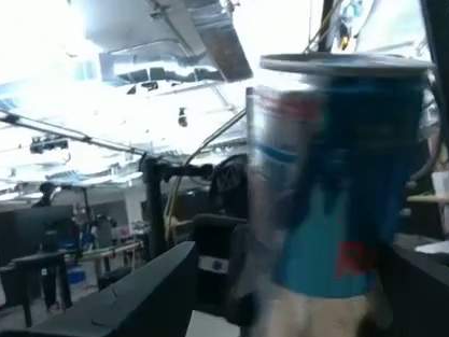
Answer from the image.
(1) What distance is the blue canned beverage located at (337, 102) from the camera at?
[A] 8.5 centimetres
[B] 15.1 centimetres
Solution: A
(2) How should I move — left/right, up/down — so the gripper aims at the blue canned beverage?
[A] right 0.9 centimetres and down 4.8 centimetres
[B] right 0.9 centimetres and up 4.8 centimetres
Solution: B
